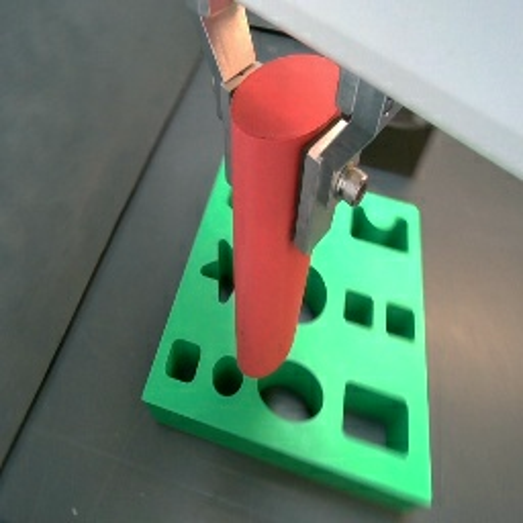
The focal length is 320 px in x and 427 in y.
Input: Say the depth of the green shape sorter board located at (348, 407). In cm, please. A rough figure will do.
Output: Depth: 30 centimeters.
